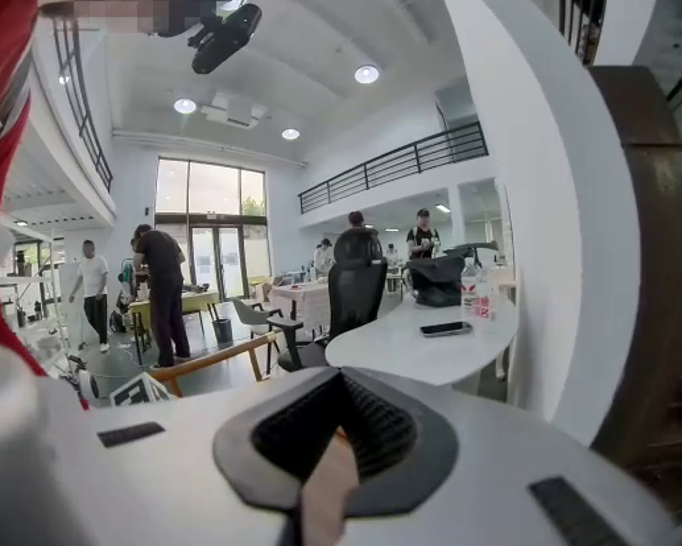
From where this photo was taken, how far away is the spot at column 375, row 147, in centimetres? 406.2 cm
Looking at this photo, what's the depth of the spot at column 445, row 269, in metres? 0.882 m
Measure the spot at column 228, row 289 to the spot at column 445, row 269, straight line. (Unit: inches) 198.9 in
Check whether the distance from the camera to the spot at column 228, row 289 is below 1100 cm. yes
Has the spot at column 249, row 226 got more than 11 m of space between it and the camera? no
